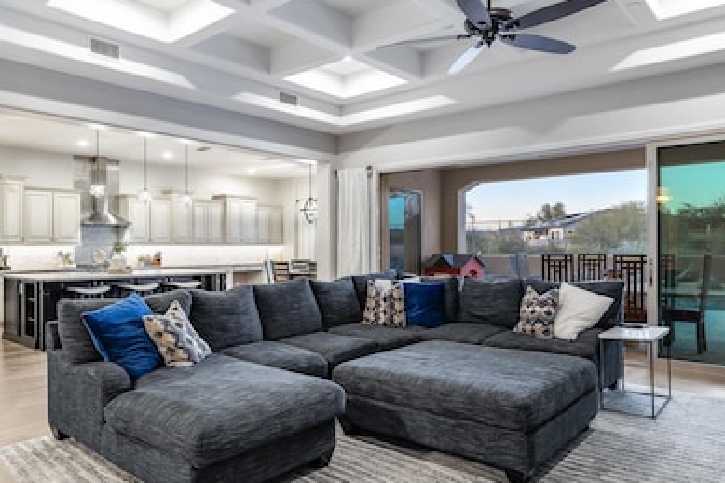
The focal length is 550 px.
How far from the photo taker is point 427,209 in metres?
10.4

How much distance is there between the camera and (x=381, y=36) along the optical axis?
16.3 feet

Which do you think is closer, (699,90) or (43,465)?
(43,465)

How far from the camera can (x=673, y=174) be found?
560 centimetres

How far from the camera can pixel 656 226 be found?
567cm

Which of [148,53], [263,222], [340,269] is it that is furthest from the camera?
[263,222]

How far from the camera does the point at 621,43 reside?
5335 mm

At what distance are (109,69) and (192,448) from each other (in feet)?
13.0

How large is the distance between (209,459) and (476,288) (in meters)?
3.37

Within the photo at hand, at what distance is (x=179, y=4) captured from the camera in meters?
4.72

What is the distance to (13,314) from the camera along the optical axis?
666 cm

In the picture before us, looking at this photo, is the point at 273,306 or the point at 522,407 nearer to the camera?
the point at 522,407

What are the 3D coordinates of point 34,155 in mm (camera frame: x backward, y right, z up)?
(-8599, -5442, 1415)

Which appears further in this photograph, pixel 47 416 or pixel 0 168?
pixel 0 168

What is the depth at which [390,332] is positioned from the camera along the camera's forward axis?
4603 millimetres

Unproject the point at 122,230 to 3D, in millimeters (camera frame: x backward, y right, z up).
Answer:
(-9756, -4484, 204)

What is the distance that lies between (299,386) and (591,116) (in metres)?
4.60

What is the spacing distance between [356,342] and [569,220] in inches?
279

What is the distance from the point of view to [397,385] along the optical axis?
10.4 ft

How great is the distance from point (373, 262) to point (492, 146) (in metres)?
2.28

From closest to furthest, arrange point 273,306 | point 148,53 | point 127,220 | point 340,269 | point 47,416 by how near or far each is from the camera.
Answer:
1. point 47,416
2. point 273,306
3. point 148,53
4. point 340,269
5. point 127,220

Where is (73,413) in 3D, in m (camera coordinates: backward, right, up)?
(-2.98, -1.67, -0.99)

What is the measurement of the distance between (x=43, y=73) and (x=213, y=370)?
351 centimetres
